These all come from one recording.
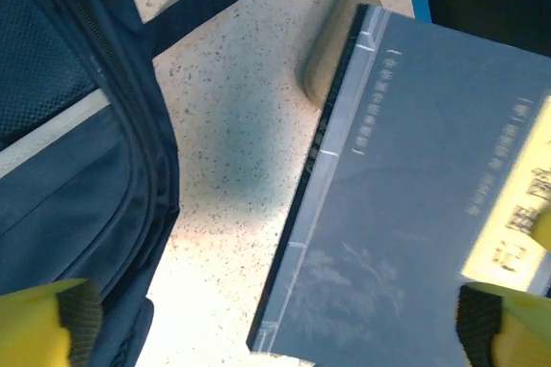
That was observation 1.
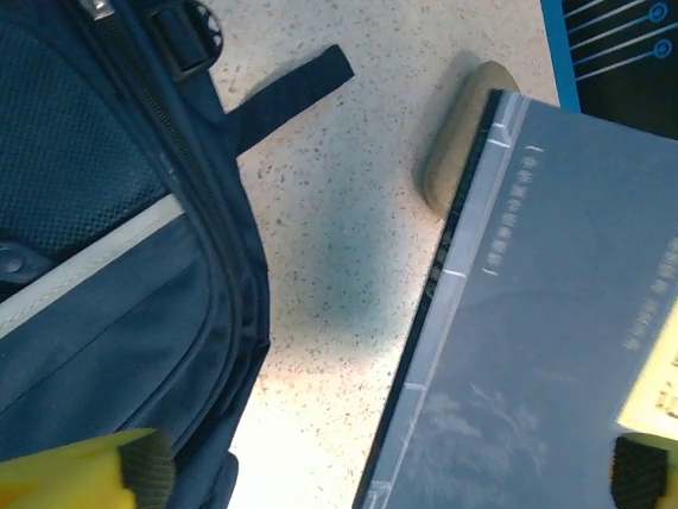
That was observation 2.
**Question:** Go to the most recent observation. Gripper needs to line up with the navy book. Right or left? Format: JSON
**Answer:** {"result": "right"}

